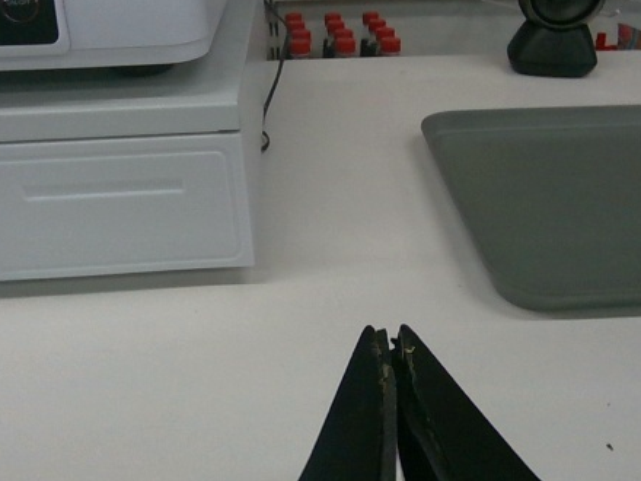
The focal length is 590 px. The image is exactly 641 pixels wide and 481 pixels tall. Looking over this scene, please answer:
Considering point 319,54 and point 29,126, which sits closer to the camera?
point 29,126

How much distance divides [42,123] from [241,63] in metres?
0.111

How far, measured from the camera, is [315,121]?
1.830 ft

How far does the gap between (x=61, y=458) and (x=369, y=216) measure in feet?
0.783

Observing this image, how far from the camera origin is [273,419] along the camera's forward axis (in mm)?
263

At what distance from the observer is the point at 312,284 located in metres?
0.343

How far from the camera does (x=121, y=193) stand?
0.302 meters

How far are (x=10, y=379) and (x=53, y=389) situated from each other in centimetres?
2.4

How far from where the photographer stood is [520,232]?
1.240 feet

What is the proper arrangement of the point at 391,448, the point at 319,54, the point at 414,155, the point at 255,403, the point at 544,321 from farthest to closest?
the point at 319,54, the point at 414,155, the point at 544,321, the point at 255,403, the point at 391,448

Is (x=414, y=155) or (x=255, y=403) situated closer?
(x=255, y=403)

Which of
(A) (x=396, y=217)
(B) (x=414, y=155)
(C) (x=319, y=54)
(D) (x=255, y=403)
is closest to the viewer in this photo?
(D) (x=255, y=403)

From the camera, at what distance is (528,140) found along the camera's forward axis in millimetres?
496

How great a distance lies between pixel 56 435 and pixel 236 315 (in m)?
0.103

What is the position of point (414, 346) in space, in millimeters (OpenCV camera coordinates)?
(15, 17, 93)

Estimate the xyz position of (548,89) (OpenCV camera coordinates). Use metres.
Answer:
(0.245, -0.163, 0.619)

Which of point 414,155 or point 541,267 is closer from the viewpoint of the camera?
point 541,267

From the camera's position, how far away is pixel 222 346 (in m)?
0.302

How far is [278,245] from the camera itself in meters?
0.378

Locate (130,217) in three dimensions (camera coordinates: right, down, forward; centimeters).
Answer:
(-10.0, -1.2, 30.9)

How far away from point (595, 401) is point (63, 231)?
0.900 feet

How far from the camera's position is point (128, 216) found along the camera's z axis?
308mm

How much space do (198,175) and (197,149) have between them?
0.015 m
